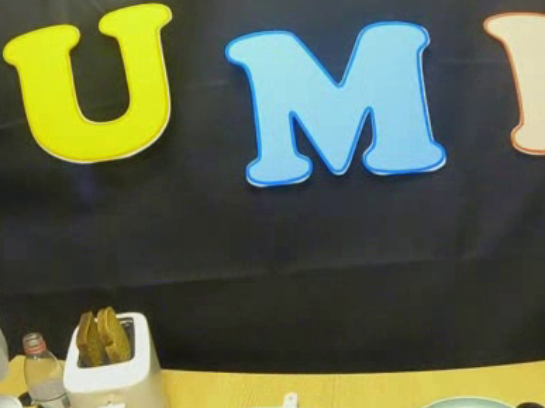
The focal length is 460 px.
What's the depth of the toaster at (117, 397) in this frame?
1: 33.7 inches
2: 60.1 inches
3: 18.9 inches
3
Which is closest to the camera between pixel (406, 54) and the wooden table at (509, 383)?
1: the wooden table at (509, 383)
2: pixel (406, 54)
1
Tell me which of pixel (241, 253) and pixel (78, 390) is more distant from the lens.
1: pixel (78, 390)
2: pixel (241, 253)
2
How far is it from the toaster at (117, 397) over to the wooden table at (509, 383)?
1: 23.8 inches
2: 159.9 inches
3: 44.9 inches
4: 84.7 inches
1
